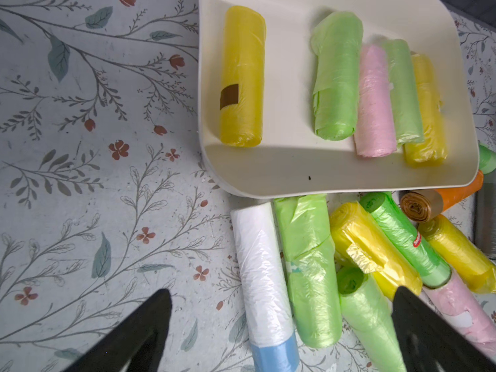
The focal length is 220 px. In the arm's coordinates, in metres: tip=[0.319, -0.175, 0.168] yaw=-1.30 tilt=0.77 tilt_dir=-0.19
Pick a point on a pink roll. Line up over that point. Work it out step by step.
Pink roll: pixel (374, 137)
Going straight down, the gripper lands at: (222, 253)
Error right in the picture ~ 0.174 m
Error up in the picture ~ 0.128 m
Picture right, in the arm's axes = (cos(yaw), sin(yaw)) = (cos(-1.30), sin(-1.30)) = (0.267, -0.964)
Picture up, in the arm's axes = (-sin(yaw), cos(yaw)) = (0.964, 0.267)
Move = error right * picture right + error up * picture up = 0.174 * (0.267, -0.964) + 0.128 * (0.964, 0.267) = (0.170, -0.134) m
Target = tip + move = (0.319, -0.175) + (0.170, -0.134) = (0.489, -0.309) m
Distance to move = sqrt(0.170**2 + (-0.134)**2) = 0.216 m
Lined up before the move (within 0.02 m)? 0.216 >= 0.02, so no
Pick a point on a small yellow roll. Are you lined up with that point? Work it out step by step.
Small yellow roll: pixel (483, 278)
Going straight down, the gripper lands at: (222, 253)
Error right in the picture ~ 0.362 m
Error up in the picture ~ -0.045 m
Picture right, in the arm's axes = (cos(yaw), sin(yaw)) = (cos(-1.30), sin(-1.30)) = (0.267, -0.964)
Picture up, in the arm's axes = (-sin(yaw), cos(yaw)) = (0.964, 0.267)
Move = error right * picture right + error up * picture up = 0.362 * (0.267, -0.964) + (-0.045) * (0.964, 0.267) = (0.053, -0.361) m
Target = tip + move = (0.319, -0.175) + (0.053, -0.361) = (0.372, -0.536) m
Distance to move = sqrt(0.053**2 + (-0.361)**2) = 0.365 m
Lined up (within 0.02 m)? 0.365 >= 0.02, so no
